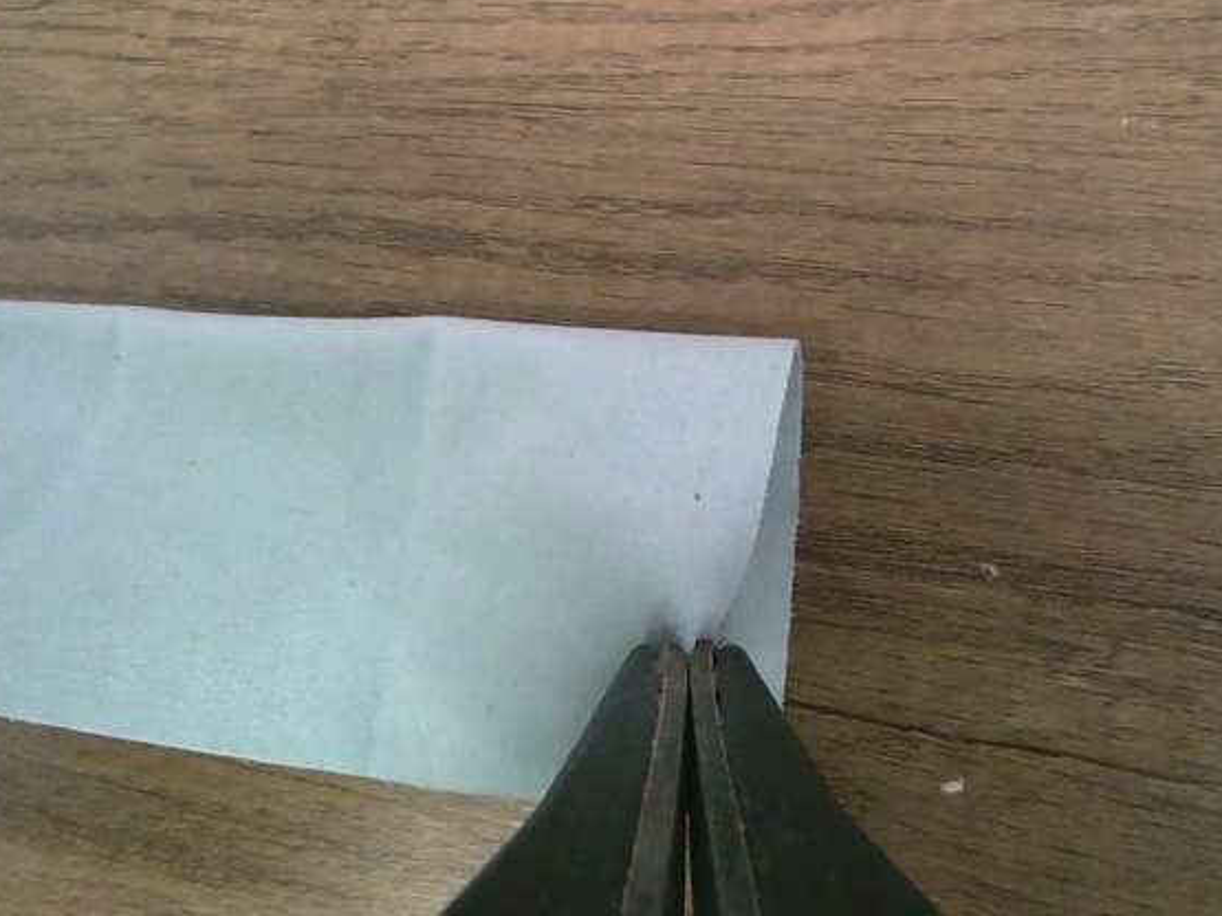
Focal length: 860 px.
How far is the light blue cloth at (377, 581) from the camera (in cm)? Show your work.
Real size ≈ 6.5 cm
Opposite edges: (371, 773), (387, 320)
Apparent size = √((387 - 371)² + (773 - 320)²) = 453 px
Depth = focal length × real size / apparent size = 860 × 6.5 / 453 = 12.3 cm
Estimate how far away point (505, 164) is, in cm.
14.0
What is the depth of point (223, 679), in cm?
12.6
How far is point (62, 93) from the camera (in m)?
0.16
